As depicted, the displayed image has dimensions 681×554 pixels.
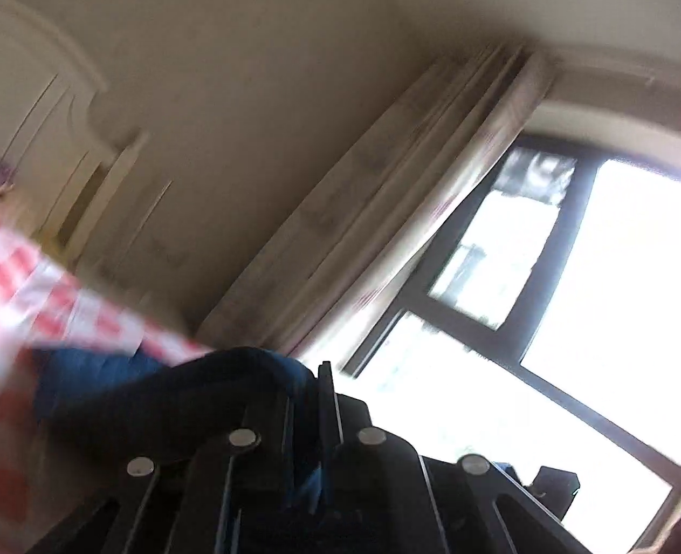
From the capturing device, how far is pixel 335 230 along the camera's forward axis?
52.84 inches

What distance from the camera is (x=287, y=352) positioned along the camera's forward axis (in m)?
1.008

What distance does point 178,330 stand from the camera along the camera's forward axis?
1163 millimetres

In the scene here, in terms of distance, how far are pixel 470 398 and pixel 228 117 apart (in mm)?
1499

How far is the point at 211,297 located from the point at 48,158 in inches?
38.97

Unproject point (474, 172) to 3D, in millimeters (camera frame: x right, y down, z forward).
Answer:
(477, -368, 1070)

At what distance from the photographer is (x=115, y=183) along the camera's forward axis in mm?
1035

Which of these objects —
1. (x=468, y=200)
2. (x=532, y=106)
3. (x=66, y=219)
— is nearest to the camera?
(x=66, y=219)

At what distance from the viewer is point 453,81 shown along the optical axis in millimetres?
1334

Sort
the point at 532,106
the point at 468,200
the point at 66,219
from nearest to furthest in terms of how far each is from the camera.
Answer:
the point at 66,219, the point at 532,106, the point at 468,200

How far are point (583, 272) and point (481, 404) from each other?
2.097 feet

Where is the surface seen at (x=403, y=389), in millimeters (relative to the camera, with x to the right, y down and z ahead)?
(265, 457, 1295)

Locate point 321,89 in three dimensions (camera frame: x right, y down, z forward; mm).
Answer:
(-75, -923, 1457)

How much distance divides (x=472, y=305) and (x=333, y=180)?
78.2cm

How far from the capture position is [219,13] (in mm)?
1048

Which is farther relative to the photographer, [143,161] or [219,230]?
[219,230]

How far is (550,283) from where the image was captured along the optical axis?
109.3 cm

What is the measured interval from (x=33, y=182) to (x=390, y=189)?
4.495ft

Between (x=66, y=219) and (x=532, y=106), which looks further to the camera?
(x=532, y=106)

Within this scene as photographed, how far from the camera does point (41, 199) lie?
85.3 centimetres

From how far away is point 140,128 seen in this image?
1047 millimetres

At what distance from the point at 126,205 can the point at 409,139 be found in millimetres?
1212

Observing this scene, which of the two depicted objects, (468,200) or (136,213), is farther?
(468,200)
